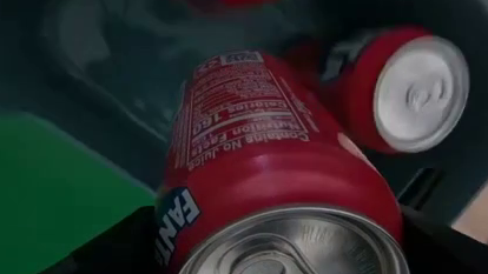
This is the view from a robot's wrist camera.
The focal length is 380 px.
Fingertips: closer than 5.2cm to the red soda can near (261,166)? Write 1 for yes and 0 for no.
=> 1
